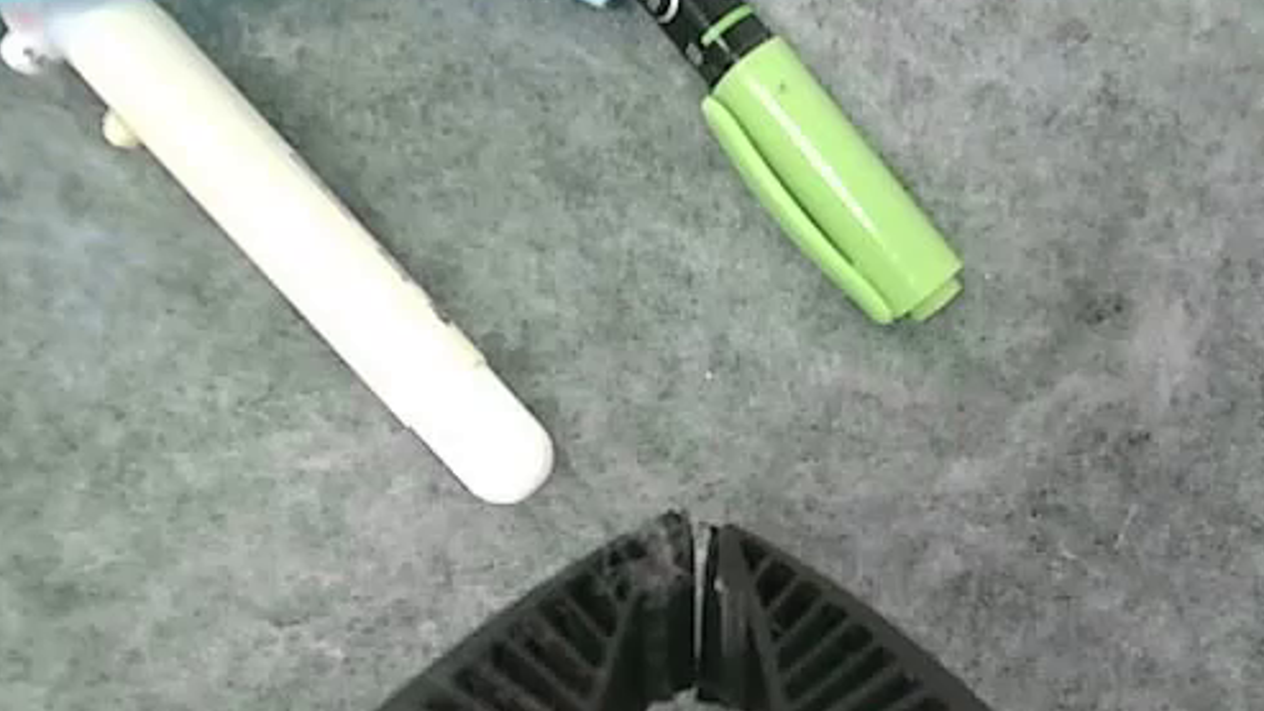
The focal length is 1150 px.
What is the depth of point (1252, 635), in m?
0.157
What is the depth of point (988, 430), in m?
0.156
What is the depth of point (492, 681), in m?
0.103
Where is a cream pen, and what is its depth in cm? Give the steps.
Location: (300, 244)
Edges: (47, 1), (551, 466)
Apparent size = sqrt((551 - 47)**2 + (466 - 1)**2) = 686 px
True size ~ 7.9 cm
Depth = focal length * true size / apparent size = 1150 * 7.9 / 686 = 13.2 cm
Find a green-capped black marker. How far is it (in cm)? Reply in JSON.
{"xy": [822, 190], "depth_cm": 14.6}
